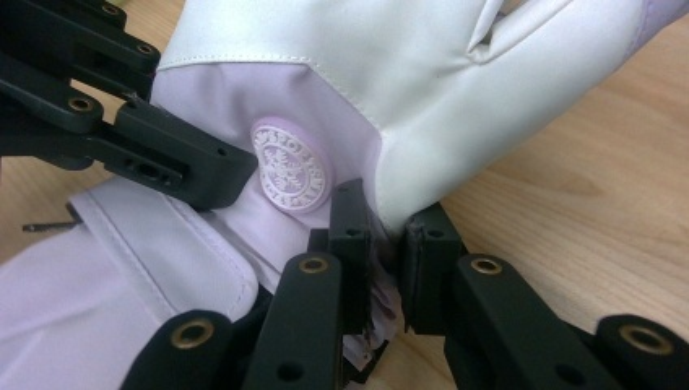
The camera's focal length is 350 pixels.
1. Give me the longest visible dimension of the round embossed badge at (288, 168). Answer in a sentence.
The physical length of the round embossed badge at (288, 168) comes to roughly 0.027 meters.
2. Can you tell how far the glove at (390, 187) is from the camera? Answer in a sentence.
Seen from the camera, the glove at (390, 187) lies at a depth of 0.086 meters.
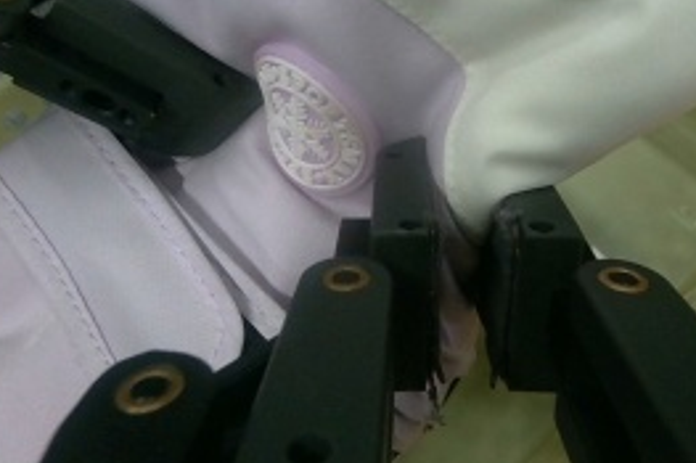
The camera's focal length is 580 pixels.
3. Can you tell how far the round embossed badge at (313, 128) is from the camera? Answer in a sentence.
Seen from the camera, the round embossed badge at (313, 128) lies at a depth of 0.095 meters.
